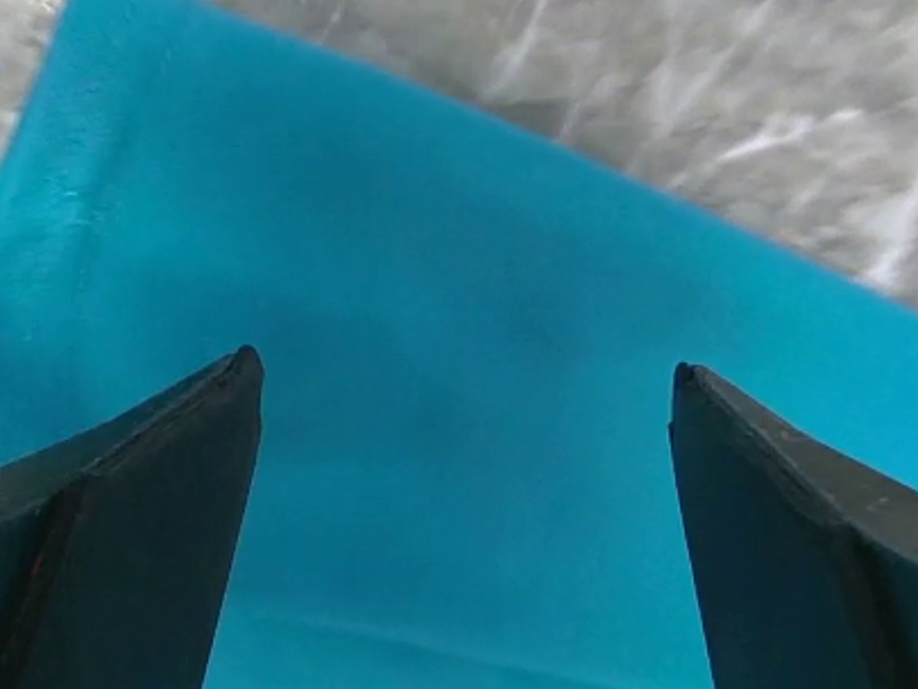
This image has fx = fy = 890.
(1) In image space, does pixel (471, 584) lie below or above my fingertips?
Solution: In the image, pixel (471, 584) is below the fingertips.
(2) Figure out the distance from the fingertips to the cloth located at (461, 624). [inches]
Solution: My estimate: 3.9 inches.
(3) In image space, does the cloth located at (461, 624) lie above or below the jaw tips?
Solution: In the photo, the cloth located at (461, 624) is below the jaw tips.
